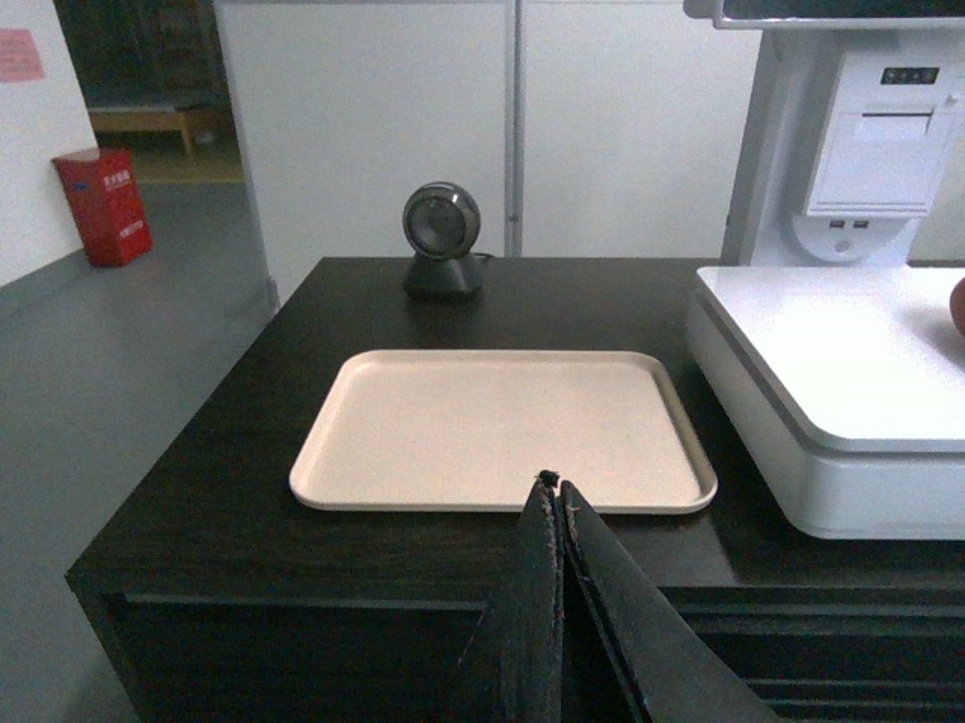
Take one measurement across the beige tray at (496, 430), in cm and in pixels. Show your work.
Actual size ≈ 30.2 cm
Edges: (311, 429), (694, 433)
Apparent size = √((694 − 311)² + (433 − 429)²) = 383 px
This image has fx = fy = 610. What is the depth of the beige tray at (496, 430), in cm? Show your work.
Distance = focal length × actual size ÷ apparent size = 610 × 30.2 ÷ 383 = 48.1 cm
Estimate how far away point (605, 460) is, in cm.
45.8
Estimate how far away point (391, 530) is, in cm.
40.1
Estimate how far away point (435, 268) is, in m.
0.729
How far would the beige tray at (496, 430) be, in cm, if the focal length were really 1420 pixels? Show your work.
Distance = focal length × actual size ÷ apparent size = 1420 × 30.2 ÷ 383 = 112.0 cm
